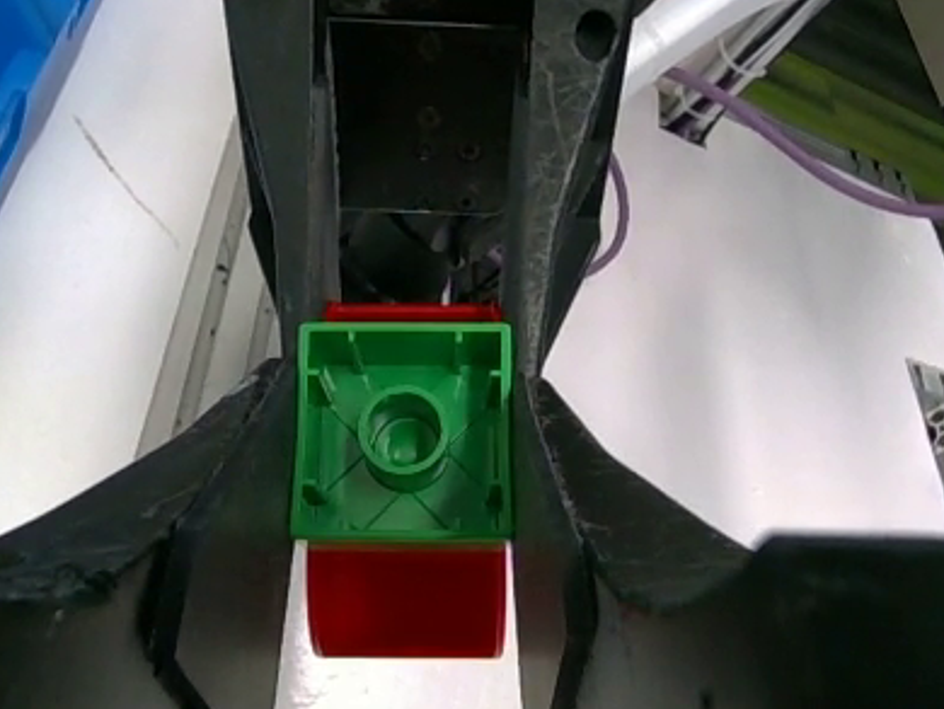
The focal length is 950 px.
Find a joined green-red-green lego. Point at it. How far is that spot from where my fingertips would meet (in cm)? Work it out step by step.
Where the fingertips would meet: at (404, 393), depth ≈ 14.9 cm
Joined green-red-green lego: at (403, 400), depth ≈ 14.3 cm
Forward = object depth - fingertip depth = 14.3 - 14.9 = -0.6 cm
Right of the fingertips ≈ 0.0 cm
Down from the fingertips ≈ 0.0 cm
Straight-line distance = √(forward² + right² + down²) = √((-0.6)² + 0.0² + 0.0²) = 0.6 cm
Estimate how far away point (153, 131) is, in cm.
56.4
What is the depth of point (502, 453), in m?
0.138
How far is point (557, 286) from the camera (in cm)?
20.2
